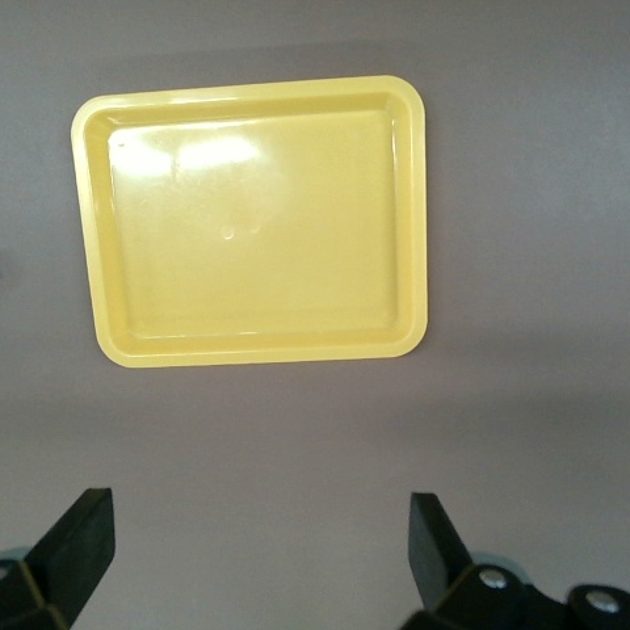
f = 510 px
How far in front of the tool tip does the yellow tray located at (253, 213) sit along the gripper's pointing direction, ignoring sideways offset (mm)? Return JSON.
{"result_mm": 370}

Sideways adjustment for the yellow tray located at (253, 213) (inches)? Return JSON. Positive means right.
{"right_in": -1.3}

